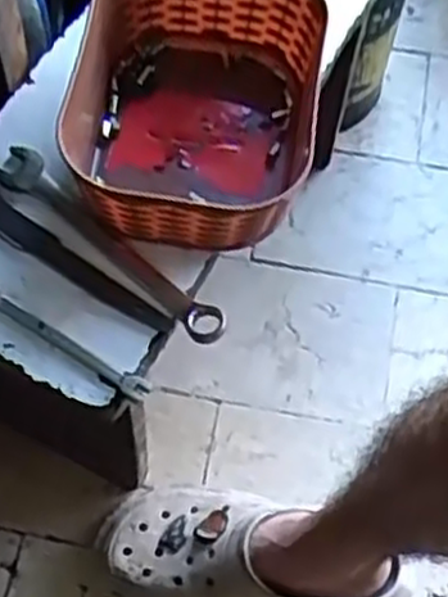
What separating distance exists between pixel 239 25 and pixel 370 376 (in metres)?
0.341

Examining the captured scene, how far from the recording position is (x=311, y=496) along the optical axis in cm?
78.5

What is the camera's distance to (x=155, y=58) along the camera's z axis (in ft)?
2.250

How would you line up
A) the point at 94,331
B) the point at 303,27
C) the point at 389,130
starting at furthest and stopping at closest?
1. the point at 389,130
2. the point at 303,27
3. the point at 94,331

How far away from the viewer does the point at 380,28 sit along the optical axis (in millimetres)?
875

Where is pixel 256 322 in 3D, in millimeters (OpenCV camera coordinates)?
(31, 24, 861)

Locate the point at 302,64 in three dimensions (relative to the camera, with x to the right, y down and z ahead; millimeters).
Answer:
(57, -169, 678)

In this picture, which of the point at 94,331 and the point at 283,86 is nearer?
the point at 94,331

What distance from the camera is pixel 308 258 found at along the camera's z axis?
0.902 metres

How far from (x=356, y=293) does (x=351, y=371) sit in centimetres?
8.5

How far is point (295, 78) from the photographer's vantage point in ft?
2.241

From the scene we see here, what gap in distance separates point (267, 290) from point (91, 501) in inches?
10.30

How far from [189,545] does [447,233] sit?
43.3cm

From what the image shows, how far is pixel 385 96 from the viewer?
40.28 inches

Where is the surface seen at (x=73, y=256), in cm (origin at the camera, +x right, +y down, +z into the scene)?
(-10.2, -2.8, 61.7)

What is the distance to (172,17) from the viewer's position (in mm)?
694

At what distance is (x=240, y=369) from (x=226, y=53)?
0.941ft

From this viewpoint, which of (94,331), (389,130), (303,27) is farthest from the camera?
(389,130)

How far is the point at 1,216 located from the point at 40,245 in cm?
3.6

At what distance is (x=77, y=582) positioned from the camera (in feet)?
2.436

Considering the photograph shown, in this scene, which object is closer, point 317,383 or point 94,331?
point 94,331

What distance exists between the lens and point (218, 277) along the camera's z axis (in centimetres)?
86.8
